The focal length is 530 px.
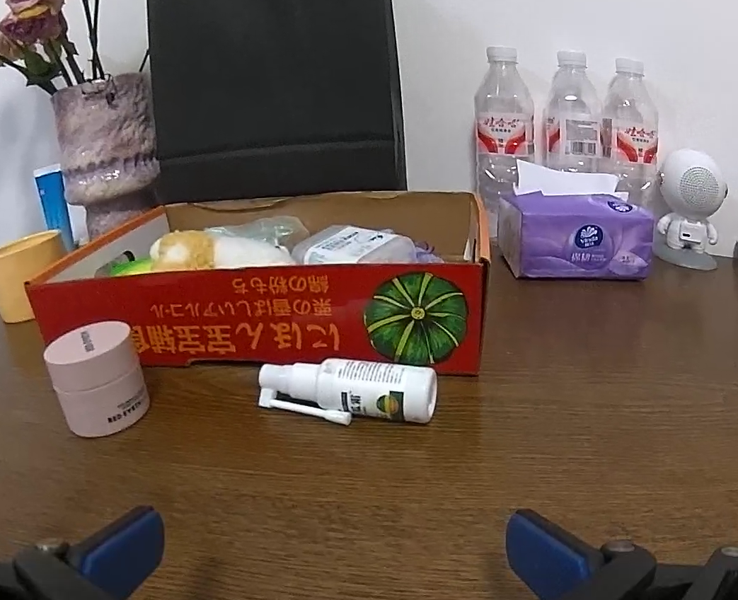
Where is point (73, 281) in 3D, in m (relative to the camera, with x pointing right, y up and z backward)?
(-0.204, 0.019, -0.326)

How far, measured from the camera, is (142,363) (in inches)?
13.74

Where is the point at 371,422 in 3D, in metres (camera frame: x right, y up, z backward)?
(0.001, -0.064, -0.272)

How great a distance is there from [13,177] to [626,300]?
86.6 centimetres

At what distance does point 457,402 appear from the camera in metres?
0.287

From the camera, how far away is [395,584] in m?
0.174

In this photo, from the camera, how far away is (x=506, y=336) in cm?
36.5

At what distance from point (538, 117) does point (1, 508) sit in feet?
1.984

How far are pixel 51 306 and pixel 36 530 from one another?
7.58 inches

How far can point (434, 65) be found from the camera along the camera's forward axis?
56.9 centimetres

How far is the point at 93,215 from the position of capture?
577 millimetres

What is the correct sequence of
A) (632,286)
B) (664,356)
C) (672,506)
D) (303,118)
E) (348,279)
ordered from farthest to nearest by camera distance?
(303,118)
(632,286)
(664,356)
(348,279)
(672,506)

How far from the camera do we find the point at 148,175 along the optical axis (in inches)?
22.68

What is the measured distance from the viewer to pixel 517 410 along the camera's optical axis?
0.277 m

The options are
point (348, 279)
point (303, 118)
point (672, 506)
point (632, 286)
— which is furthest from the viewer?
point (303, 118)

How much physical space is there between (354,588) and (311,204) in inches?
15.85

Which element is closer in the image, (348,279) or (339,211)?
(348,279)

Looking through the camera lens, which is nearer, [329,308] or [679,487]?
[679,487]

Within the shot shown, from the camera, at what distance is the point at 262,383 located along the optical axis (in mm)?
290

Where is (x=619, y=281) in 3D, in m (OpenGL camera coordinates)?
(0.242, 0.026, -0.470)

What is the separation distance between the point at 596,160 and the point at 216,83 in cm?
40.3

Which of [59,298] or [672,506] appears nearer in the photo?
[672,506]

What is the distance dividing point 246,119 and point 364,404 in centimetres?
35.7
